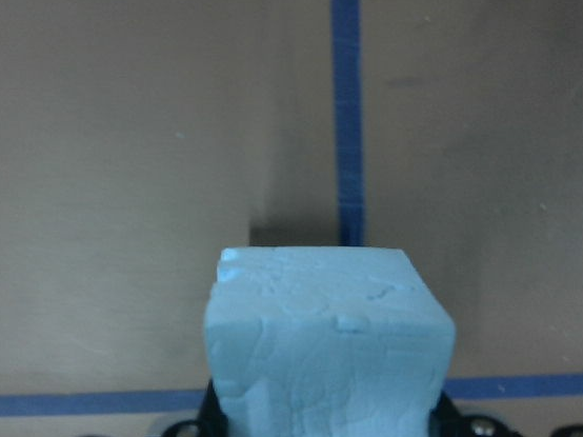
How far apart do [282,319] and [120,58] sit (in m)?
0.111

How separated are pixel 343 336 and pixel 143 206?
97mm

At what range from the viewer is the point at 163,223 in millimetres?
181

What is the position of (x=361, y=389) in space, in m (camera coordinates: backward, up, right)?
(-0.121, -0.042, 0.017)

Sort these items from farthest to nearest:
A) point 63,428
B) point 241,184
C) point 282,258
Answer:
1. point 63,428
2. point 241,184
3. point 282,258

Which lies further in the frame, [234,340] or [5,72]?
[5,72]

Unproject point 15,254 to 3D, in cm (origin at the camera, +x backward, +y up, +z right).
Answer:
(-18.3, -1.4, -10.5)

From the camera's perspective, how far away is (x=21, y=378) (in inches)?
7.64

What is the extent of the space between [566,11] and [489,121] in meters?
0.044

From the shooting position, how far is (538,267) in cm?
18.8

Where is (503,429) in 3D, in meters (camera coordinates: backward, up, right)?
(-0.113, -0.048, 0.048)

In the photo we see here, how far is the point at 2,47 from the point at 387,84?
13.5 cm

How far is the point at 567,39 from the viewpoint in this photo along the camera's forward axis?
0.556 feet

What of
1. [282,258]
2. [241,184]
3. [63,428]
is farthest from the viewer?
[63,428]

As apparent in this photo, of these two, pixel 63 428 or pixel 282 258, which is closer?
pixel 282 258

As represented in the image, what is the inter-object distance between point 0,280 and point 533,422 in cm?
21.9

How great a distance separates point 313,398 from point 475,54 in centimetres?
12.7

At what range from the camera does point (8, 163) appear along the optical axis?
175 millimetres

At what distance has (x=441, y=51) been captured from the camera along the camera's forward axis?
170 millimetres

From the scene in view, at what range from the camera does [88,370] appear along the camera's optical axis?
19.4 cm

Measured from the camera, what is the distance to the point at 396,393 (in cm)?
12.2

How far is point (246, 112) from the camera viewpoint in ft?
0.567

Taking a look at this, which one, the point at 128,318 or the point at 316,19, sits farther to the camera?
the point at 128,318
